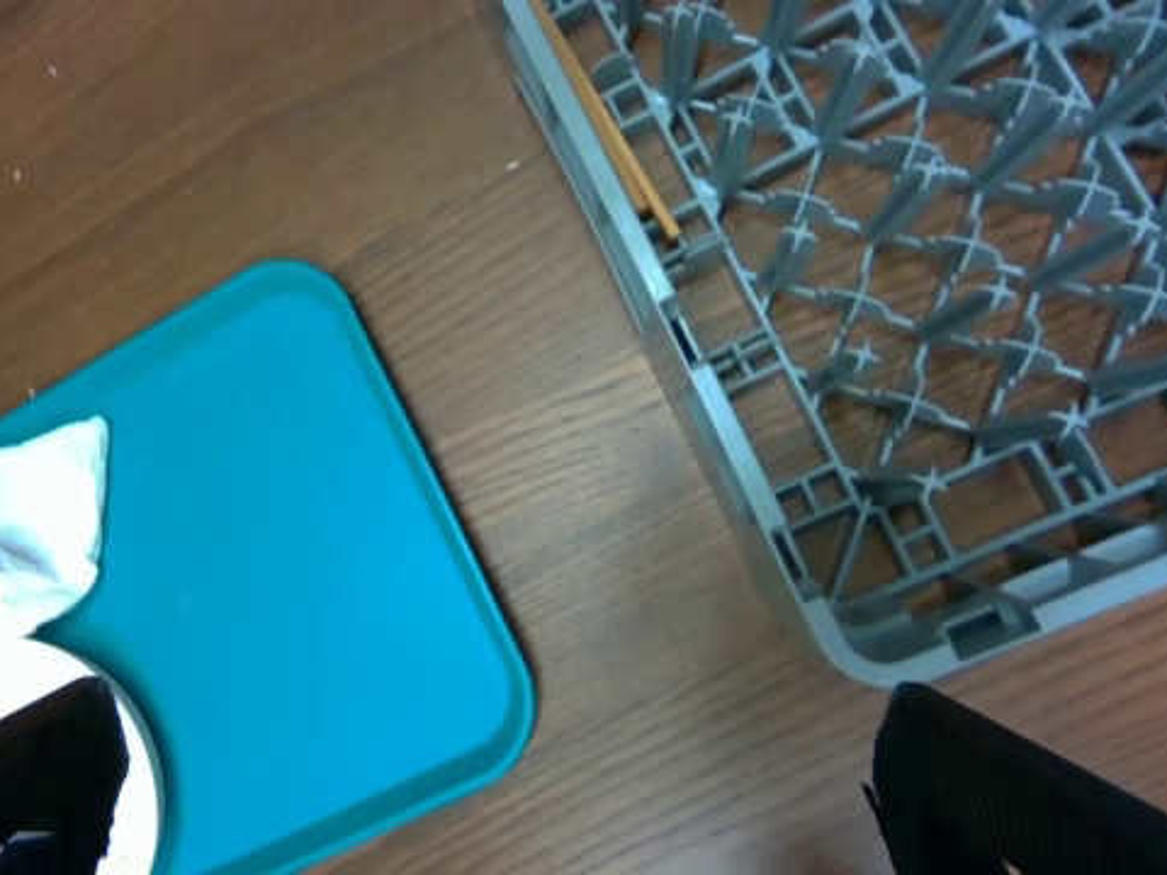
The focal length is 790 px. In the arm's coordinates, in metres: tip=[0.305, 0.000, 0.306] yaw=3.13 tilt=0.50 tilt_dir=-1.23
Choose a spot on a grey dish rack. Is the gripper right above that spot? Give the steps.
Grey dish rack: at (976, 402)
Going straight down, the gripper lands at: (615, 527)
Gap right in the picture ≈ 0.167 m
Gap up in the picture ≈ 0.061 m
Picture right, in the arm's axes = (cos(yaw), sin(yaw)) = (cos(3.13), sin(3.13)) = (-1.000, 0.012)
Picture up, in the arm's axes = (-sin(yaw), cos(yaw)) = (-0.012, -1.000)
Move = gap right · picture right + gap up · picture up = 0.167 · (-1.000, 0.012) + 0.061 · (-0.012, -1.000) = (-0.168, -0.059) m
Goal = tip + move = (0.305, 0.000) + (-0.168, -0.059) = (0.137, -0.059) m
Distance to move = √((-0.168)² + (-0.059)²) = 0.178 m
Lined up (within 0.02 m)? 0.178 ≥ 0.02, so no
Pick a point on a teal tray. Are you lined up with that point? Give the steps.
Teal tray: at (290, 621)
Going straight down, the gripper lands at: (615, 527)
Gap right in the picture ≈ -0.178 m
Gap up in the picture ≈ -0.055 m
Picture right, in the arm's axes = (cos(yaw), sin(yaw)) = (cos(3.13), sin(3.13)) = (-1.000, 0.012)
Picture up, in the arm's axes = (-sin(yaw), cos(yaw)) = (-0.012, -1.000)
Move = gap right · picture right + gap up · picture up = -0.178 · (-1.000, 0.012) + (-0.055) · (-0.012, -1.000) = (0.179, 0.053) m
Goal = tip + move = (0.305, 0.000) + (0.179, 0.053) = (0.484, 0.053) m
Distance to move = √(0.179² + 0.053²) = 0.187 m
Lined up (within 0.02 m)? 0.187 ≥ 0.02, so no
